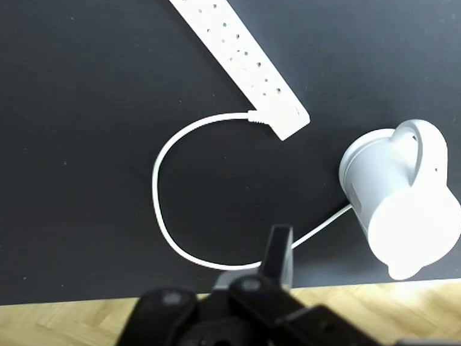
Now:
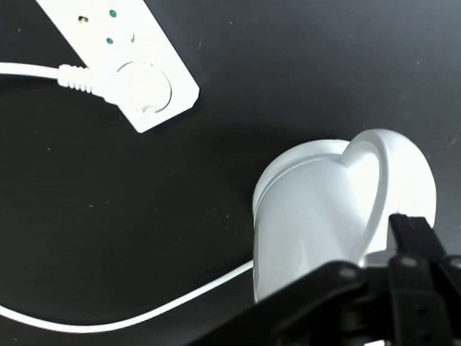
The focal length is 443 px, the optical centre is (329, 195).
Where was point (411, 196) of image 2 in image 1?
[435, 149]
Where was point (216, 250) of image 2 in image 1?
[318, 206]
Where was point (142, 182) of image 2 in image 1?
[276, 170]
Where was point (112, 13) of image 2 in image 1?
[266, 80]
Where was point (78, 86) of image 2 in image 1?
[257, 120]
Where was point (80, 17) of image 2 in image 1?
[251, 86]
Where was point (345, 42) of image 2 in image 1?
[384, 73]
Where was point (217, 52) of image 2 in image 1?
[315, 90]
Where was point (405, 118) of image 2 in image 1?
[424, 110]
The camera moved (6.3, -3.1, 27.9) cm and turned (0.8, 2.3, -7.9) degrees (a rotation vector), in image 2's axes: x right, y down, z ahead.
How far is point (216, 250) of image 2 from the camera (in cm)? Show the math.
Match in image 1: (318, 206)
Lens distortion: small
With the camera's turn undone = (318, 206) rotated by (-0.8, -2.3, 7.9) degrees = (298, 209)
Disparity in x = 298 - 216 = 82 px
Pixels from centre = 298 - 329 = -31 px
Depth = (focal length * move right - pixels from centre * move ahead) / disparity = (443 * 6.3 - (-31) * 27.9) / 82 = (2790.9 - (-864.9)) / 82 = 3655.8 / 82 = 44.6 cm
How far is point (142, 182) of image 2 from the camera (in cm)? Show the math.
Match in image 1: (276, 170)
Lens distortion: small
With the camera's turn undone = (276, 170) rotated by (-0.8, -2.3, 7.9) degrees = (262, 168)
Disparity in x = 262 - 142 = 120 px
Pixels from centre = 262 - 329 = -67 px
Depth = (focal length * move right - pixels from centre * move ahead) / disparity = (443 * 6.3 - (-67) * 27.9) / 120 = (2790.9 - (-1869.3)) / 120 = 4660.2 / 120 = 38.8 cm
